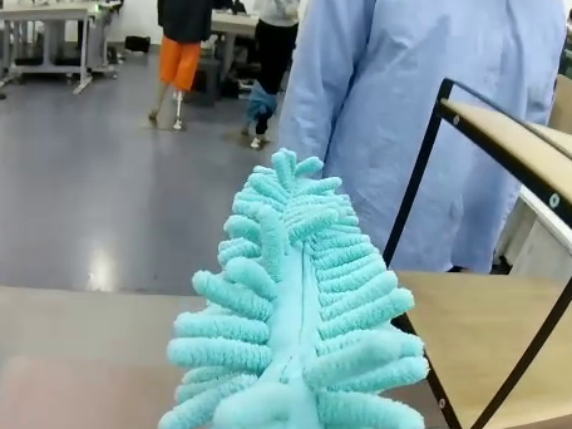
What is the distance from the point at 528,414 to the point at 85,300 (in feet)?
5.840

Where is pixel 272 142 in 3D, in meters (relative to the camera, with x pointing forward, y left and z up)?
(3.579, 0.102, 0.573)

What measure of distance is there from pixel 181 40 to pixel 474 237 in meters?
2.966

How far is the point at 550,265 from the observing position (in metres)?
1.363

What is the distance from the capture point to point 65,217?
7.307ft

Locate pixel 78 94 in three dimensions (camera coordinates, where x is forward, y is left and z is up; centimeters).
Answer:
(397.4, 197.9, 118.6)

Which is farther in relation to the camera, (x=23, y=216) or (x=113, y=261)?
(x=23, y=216)

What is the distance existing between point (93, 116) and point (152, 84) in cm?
112.1

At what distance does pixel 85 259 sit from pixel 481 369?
6.490ft

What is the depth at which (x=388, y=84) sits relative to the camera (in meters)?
0.640

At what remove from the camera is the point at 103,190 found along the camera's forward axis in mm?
2537

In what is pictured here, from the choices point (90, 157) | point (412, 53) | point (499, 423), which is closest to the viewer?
point (499, 423)

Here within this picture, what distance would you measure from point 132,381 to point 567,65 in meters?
2.382

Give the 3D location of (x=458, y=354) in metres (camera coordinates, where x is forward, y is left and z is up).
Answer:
(0.356, -0.148, -0.117)

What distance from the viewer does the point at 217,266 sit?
2.116 meters

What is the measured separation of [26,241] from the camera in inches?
78.63

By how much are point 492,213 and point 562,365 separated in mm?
389

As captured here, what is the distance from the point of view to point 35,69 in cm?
405.5

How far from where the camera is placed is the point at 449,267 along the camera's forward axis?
2.522ft

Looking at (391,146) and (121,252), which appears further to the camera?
(121,252)

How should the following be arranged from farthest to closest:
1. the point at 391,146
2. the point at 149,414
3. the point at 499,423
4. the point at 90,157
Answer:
the point at 90,157 > the point at 391,146 > the point at 149,414 > the point at 499,423

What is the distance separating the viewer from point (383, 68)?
0.636m

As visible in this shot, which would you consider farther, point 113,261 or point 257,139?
point 257,139
